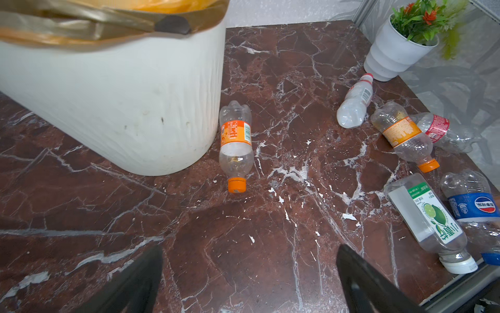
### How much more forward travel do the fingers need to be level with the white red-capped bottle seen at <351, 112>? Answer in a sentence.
The approach-axis offset between the TCP and the white red-capped bottle seen at <351, 112> is 30.9 centimetres.

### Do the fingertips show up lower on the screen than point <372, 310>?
No.

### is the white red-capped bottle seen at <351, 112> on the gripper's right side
Yes

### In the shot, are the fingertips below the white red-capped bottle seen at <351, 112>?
Yes.

